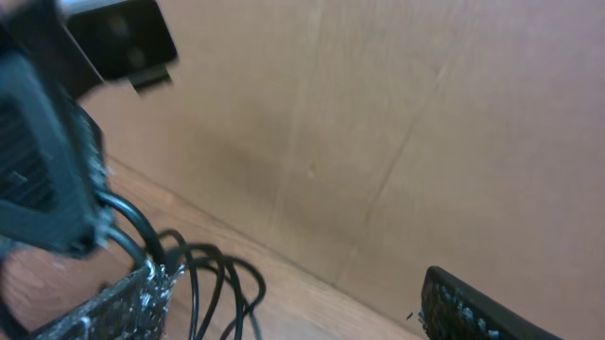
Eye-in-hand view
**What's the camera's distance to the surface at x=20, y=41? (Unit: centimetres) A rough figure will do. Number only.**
13

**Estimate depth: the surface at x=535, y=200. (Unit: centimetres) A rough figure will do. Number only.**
31

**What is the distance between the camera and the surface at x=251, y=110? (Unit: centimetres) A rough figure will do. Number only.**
43

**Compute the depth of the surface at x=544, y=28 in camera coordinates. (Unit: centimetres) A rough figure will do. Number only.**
24

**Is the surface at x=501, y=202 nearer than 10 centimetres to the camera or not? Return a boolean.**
False

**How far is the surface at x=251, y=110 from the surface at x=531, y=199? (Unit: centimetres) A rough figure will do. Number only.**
35

